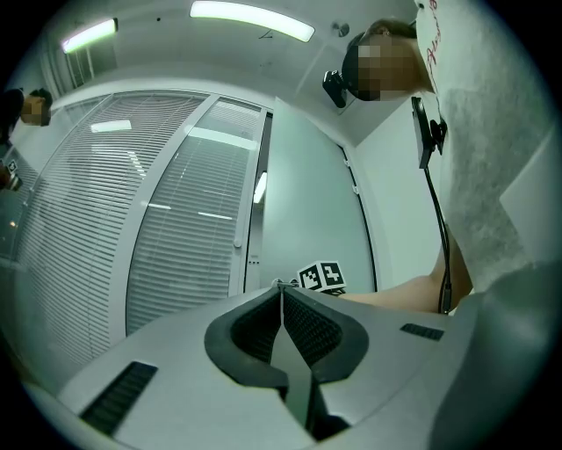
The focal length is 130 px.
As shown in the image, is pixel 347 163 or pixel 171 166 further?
pixel 347 163

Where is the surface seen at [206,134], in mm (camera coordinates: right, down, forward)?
(-425, -510, 625)

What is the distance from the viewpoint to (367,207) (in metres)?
0.96

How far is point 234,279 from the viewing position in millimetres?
444

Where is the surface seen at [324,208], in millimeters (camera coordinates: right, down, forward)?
(253, -83, 739)

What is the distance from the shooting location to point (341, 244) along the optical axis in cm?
72.1

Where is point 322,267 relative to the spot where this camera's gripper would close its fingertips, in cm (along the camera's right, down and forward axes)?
(8.3, 4.3, 16.2)

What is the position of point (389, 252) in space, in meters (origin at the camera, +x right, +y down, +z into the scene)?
(0.891, 0.243, 0.893)

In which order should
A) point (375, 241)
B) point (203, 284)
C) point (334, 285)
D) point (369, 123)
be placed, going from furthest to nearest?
point (369, 123) → point (375, 241) → point (203, 284) → point (334, 285)

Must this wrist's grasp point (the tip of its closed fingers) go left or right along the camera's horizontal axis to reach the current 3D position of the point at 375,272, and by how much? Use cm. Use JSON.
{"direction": "right", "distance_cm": 63.8}

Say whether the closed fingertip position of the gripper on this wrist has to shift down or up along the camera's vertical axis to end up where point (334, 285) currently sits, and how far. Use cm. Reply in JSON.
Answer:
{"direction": "down", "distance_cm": 7.8}

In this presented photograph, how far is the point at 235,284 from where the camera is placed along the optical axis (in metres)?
0.44

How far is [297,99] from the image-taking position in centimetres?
128.2

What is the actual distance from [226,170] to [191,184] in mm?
173

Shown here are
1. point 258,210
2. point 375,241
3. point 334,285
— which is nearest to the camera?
point 334,285

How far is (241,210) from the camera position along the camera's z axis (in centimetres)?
55.0

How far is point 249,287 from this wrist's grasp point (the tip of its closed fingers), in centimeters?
41.5

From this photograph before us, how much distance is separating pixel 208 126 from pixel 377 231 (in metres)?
1.40

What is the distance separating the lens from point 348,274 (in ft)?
2.21

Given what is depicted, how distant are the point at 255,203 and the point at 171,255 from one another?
1.320ft

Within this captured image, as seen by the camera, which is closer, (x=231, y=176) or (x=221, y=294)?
(x=221, y=294)

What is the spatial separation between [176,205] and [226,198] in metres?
0.21

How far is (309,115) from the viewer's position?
1.20 metres

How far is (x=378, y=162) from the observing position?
42.24 inches

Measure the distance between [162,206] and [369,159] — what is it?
1.72 m

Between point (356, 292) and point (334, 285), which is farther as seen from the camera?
point (356, 292)

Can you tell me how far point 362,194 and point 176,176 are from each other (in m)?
1.27
